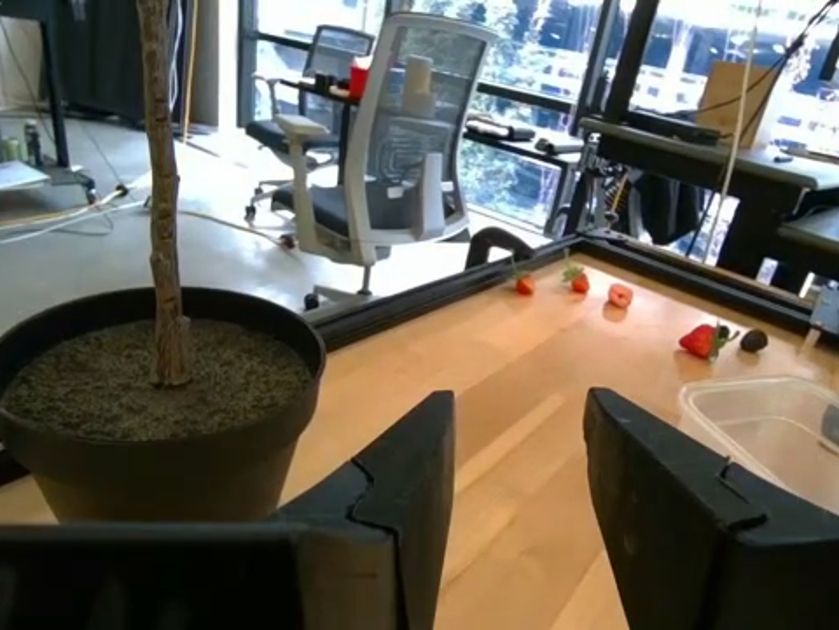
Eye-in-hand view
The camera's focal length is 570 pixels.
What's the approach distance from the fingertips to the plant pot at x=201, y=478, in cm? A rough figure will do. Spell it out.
eight centimetres
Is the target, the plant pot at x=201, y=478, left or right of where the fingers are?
left
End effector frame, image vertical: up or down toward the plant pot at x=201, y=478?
down
